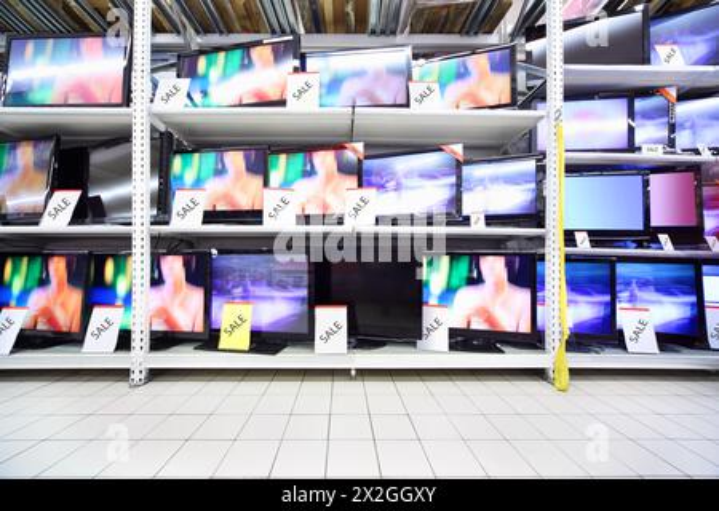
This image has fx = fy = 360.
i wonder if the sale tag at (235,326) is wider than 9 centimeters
Yes.
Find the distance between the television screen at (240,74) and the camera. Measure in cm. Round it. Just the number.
232
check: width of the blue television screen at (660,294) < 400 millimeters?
No.
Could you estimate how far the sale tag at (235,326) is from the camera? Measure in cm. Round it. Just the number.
216
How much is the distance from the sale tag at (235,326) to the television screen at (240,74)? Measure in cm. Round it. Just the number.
159
